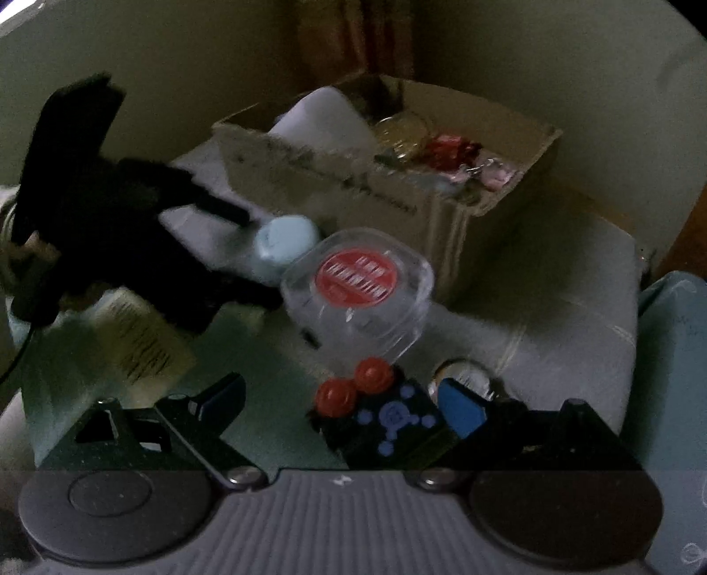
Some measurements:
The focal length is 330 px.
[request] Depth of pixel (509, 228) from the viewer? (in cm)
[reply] roughly 23.2 cm
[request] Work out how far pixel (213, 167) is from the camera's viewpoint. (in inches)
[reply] roughly 13.7 in
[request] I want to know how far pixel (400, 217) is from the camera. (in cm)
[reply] roughly 18.3 cm
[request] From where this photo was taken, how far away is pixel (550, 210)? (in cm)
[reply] roughly 27.5 cm
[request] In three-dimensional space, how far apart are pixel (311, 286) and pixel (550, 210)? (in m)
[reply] roughly 0.263 m
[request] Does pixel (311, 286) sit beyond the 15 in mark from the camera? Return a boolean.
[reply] false
